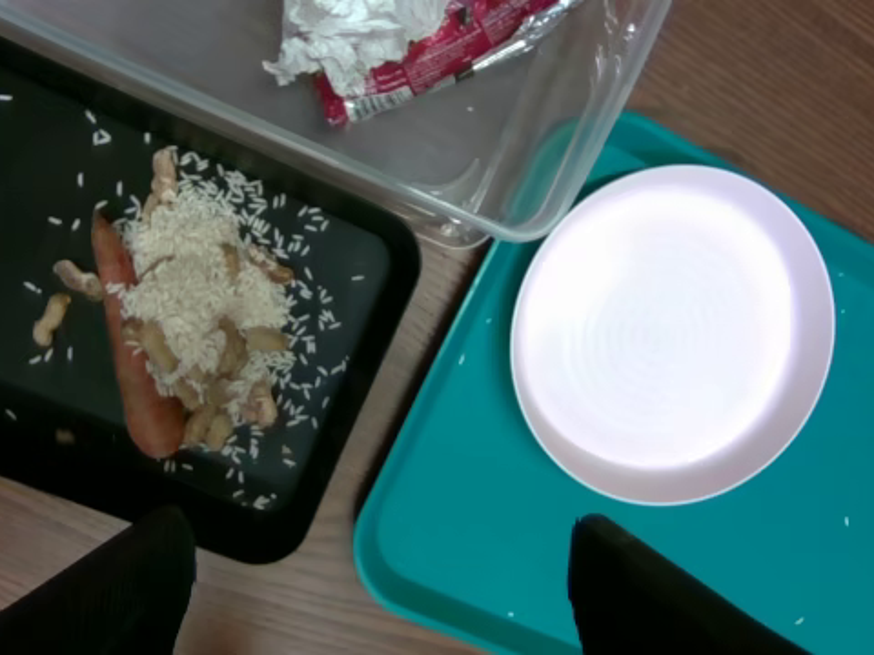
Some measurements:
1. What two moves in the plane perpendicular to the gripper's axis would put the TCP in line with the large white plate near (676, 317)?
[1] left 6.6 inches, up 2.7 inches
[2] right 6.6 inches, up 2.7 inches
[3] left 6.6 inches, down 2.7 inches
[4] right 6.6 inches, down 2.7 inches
4
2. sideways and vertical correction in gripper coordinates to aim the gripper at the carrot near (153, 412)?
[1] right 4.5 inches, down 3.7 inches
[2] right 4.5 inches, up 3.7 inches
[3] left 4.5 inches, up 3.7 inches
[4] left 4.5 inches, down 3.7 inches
4
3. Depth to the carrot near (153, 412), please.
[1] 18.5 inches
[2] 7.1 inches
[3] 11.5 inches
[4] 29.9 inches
3
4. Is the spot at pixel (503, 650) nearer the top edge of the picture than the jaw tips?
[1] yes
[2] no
2
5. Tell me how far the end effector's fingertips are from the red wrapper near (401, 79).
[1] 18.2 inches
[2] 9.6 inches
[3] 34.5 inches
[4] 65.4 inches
2
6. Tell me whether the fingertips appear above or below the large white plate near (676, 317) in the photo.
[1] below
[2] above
1
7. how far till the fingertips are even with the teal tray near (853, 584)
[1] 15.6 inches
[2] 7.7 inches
2
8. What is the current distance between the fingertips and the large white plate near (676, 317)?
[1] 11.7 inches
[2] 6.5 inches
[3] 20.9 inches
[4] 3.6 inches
1
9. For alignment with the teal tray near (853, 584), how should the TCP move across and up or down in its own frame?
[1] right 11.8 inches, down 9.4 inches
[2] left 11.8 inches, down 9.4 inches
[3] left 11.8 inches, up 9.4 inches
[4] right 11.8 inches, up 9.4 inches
1
